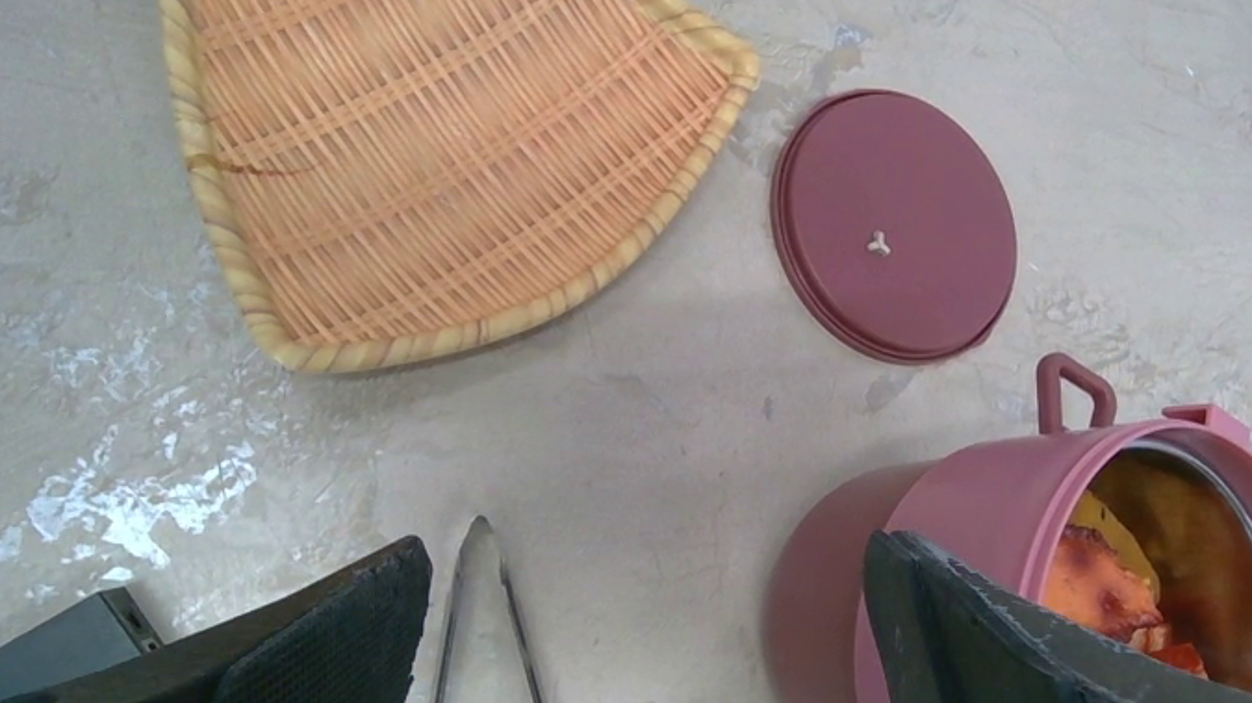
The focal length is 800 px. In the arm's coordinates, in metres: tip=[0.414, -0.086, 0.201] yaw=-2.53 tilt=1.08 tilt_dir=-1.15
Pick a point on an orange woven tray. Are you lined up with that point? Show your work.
Orange woven tray: at (453, 119)
Spot straight below the gripper: (523, 561)
Offset right in the image ≈ -0.041 m
Offset up in the image ≈ 0.178 m
Image right, in the arm's axes = (cos(yaw), sin(yaw)) = (cos(-2.53), sin(-2.53)) = (-0.819, -0.574)
Image up, in the arm's axes = (-sin(yaw), cos(yaw)) = (0.574, -0.819)
Move = offset right * image right + offset up * image up = -0.041 * (-0.819, -0.574) + 0.178 * (0.574, -0.819) = (0.136, -0.122) m
Goal = tip + move = (0.414, -0.086) + (0.136, -0.122) = (0.550, -0.208) m
Length of the move = sqrt(0.136^2 + (-0.122)^2) = 0.183 m
Lined up (within 0.02 m)? 0.183 >= 0.02, so no
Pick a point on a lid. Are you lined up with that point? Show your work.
Lid: at (891, 216)
Spot straight below the gripper: (523, 561)
Offset right in the image ≈ 0.169 m
Offset up in the image ≈ 0.172 m
Image right, in the arm's axes = (cos(yaw), sin(yaw)) = (cos(-2.53), sin(-2.53)) = (-0.819, -0.574)
Image up, in the arm's axes = (-sin(yaw), cos(yaw)) = (0.574, -0.819)
Move = offset right * image right + offset up * image up = 0.169 * (-0.819, -0.574) + 0.172 * (0.574, -0.819) = (-0.040, -0.238) m
Goal = tip + move = (0.414, -0.086) + (-0.040, -0.238) = (0.374, -0.324) m
Length of the move = sqrt((-0.040)^2 + (-0.238)^2) = 0.241 m
Lined up (within 0.02 m)? 0.241 >= 0.02, so no
